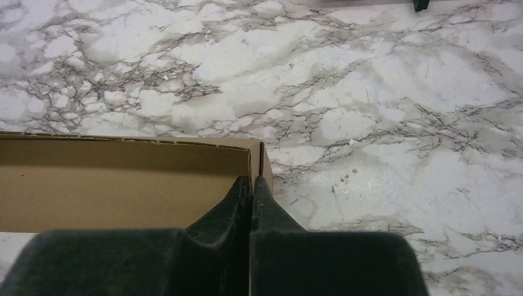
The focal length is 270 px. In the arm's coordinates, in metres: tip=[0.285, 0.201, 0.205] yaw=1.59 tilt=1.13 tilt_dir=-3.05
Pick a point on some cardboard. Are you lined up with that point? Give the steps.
Cardboard: pixel (82, 182)
Going straight down, the gripper lands at: (284, 202)
Gap right in the image ≈ -0.117 m
Gap up in the image ≈ 0.004 m
Image right, in the arm's axes = (cos(yaw), sin(yaw)) = (cos(1.59), sin(1.59)) = (-0.019, 1.000)
Image up, in the arm's axes = (-sin(yaw), cos(yaw)) = (-1.000, -0.019)
Move = gap right × image right + gap up × image up = -0.117 × (-0.019, 1.000) + 0.004 × (-1.000, -0.019) = (-0.002, -0.117) m
Goal = tip + move = (0.285, 0.201) + (-0.002, -0.117) = (0.283, 0.084) m
Length of the move = √((-0.002)² + (-0.117)²) = 0.117 m
Lined up (within 0.02 m)? 0.117 ≥ 0.02, so no
